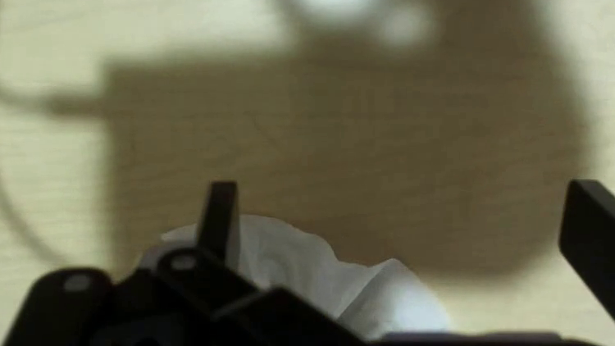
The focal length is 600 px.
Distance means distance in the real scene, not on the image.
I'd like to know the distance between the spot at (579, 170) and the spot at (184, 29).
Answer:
20.2 centimeters
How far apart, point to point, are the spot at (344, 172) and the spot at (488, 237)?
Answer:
8.1 centimeters
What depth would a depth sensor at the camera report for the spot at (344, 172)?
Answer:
29.8 centimeters
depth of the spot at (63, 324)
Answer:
9.7 centimeters
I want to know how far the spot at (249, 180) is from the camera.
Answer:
30.0 centimeters
